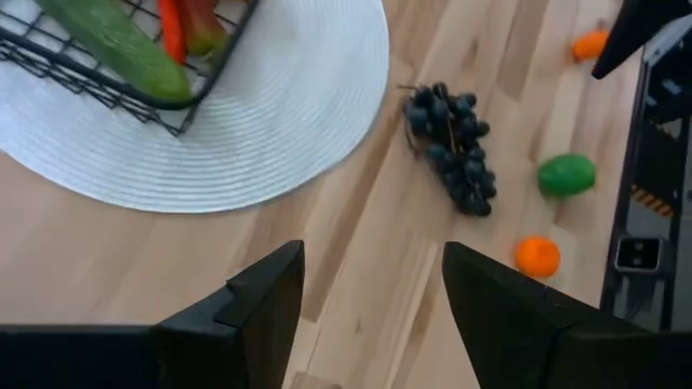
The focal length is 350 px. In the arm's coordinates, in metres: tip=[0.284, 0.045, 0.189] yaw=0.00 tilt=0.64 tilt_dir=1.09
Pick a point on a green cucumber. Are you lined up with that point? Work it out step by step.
Green cucumber: at (119, 49)
Spot straight below the gripper: (282, 268)
Offset right in the picture ≈ -0.133 m
Offset up in the picture ≈ 0.161 m
Picture right, in the arm's axes = (cos(yaw), sin(yaw)) = (cos(0.00), sin(0.00)) = (1.000, 0.000)
Picture up, in the arm's axes = (-sin(yaw), cos(yaw)) = (0.000, 1.000)
Move = offset right * picture right + offset up * picture up = -0.133 * (1.000, 0.000) + 0.161 * (0.000, 1.000) = (-0.133, 0.161) m
New position = tip + move = (0.284, 0.045) + (-0.133, 0.161) = (0.151, 0.206) m
Length of the move = sqrt((-0.133)^2 + 0.161^2) = 0.209 m
Lined up (within 0.02 m)? 0.209 >= 0.02, so no
